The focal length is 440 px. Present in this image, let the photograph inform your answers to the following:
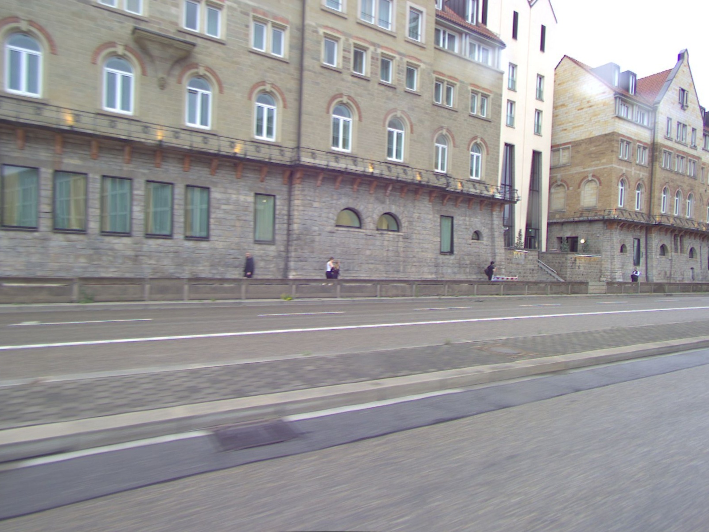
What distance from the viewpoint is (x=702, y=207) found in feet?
161

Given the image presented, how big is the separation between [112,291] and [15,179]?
6.21 meters

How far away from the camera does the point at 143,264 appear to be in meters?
17.9

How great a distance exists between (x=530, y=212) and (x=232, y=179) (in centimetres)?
3361

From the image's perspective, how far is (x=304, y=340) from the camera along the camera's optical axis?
810 centimetres

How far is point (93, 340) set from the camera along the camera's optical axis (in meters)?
7.27

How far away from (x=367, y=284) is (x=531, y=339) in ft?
38.6

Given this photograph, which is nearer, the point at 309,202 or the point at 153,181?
the point at 153,181

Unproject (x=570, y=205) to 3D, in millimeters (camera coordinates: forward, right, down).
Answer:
(41186, 19824, -5377)

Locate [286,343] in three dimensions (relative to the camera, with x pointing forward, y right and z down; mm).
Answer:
(7698, -1213, 1331)

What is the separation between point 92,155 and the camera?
17.0 m

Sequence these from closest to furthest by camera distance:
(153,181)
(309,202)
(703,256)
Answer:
(153,181)
(309,202)
(703,256)

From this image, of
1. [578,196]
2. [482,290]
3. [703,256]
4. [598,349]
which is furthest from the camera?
[703,256]

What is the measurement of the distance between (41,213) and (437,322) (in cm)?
1511

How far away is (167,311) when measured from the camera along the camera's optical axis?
39.2 ft

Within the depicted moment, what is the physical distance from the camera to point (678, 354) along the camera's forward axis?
329 inches

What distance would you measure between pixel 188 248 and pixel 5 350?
12.9m

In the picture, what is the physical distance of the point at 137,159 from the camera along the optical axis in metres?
17.9

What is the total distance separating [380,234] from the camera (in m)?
24.1

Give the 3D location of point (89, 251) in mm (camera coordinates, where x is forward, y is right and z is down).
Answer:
(16816, -10538, -569)

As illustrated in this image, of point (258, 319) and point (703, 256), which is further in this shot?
point (703, 256)

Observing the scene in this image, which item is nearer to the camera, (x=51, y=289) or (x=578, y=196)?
(x=51, y=289)

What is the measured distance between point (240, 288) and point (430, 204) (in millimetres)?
14185
